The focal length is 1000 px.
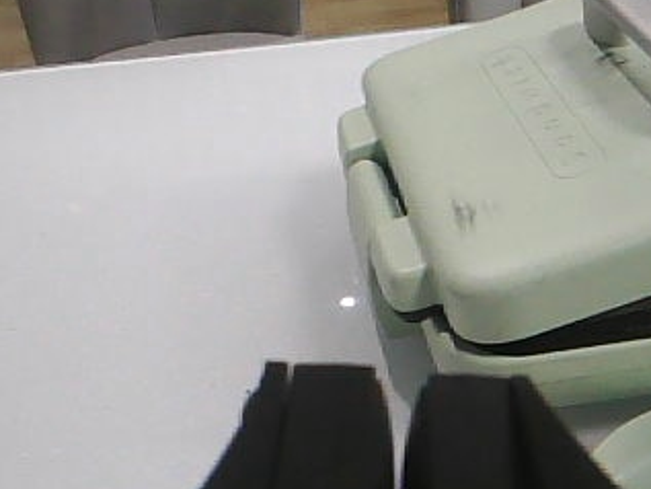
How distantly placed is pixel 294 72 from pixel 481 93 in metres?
0.35

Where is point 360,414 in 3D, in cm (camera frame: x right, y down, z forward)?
(0.3, 1.7, 10.0)

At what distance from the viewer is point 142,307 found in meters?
0.59

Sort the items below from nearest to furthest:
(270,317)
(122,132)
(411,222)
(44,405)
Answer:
(411,222)
(44,405)
(270,317)
(122,132)

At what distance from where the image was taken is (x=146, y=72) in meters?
0.89

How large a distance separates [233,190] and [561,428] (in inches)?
24.17

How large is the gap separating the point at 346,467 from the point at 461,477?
0.035 feet

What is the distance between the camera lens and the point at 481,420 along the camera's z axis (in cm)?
10.1

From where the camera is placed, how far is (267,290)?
59.7cm

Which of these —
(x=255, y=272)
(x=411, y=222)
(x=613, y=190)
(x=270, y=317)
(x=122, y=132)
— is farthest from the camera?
(x=122, y=132)

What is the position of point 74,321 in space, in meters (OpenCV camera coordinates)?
(-0.140, 0.043, 0.584)

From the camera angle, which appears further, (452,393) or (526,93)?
(526,93)

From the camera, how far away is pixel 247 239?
0.65 meters

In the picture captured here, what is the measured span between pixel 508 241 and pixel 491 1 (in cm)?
97.7

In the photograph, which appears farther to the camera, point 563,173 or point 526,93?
point 526,93

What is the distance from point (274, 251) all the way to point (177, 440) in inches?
6.60

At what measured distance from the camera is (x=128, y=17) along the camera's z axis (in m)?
1.73

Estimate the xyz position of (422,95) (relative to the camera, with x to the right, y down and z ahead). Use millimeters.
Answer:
(54, -84, 563)

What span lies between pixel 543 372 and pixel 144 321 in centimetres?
24.1

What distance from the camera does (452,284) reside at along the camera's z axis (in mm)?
430

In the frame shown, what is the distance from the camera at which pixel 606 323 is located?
0.45 m

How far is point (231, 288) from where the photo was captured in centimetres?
60.1
